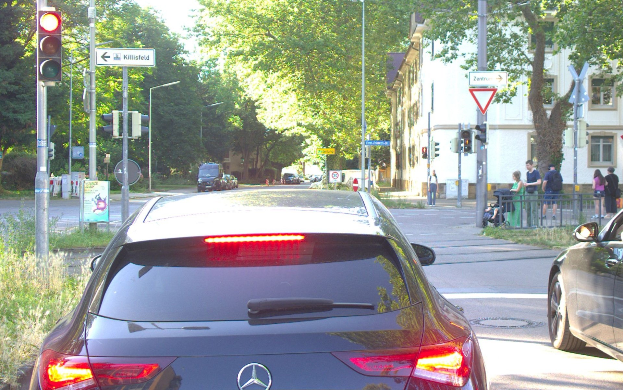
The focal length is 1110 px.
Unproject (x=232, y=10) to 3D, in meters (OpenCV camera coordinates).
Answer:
(-4.47, -10.35, 64.36)

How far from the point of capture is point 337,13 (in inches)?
2480

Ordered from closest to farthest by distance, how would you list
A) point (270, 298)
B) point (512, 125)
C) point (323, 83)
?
point (270, 298), point (512, 125), point (323, 83)

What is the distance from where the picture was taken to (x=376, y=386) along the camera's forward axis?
368 cm

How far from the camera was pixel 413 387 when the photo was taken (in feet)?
11.9

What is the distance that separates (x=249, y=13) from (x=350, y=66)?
11.4 m

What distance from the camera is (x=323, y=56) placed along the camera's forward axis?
62.7 meters

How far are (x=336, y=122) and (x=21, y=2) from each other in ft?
63.1

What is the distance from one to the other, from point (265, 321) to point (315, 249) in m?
0.35

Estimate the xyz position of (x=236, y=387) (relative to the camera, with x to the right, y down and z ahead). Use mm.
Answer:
(-231, 612, 3497)

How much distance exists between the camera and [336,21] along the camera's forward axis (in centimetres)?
6450

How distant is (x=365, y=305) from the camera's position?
387 cm

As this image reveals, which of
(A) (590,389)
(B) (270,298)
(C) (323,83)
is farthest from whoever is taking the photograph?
(C) (323,83)

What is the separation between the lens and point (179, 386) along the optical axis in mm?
3625

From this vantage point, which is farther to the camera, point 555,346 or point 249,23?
point 249,23

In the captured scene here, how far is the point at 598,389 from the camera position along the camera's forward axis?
772 centimetres

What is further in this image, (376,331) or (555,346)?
(555,346)

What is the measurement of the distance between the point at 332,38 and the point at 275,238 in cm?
5776

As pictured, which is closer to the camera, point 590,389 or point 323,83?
point 590,389

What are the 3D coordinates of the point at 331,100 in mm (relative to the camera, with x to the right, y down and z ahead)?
(1271, -5203, 64652)

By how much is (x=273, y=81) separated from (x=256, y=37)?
1003cm

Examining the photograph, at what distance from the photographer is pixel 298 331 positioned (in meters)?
3.75

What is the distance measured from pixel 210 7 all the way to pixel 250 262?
2472 inches
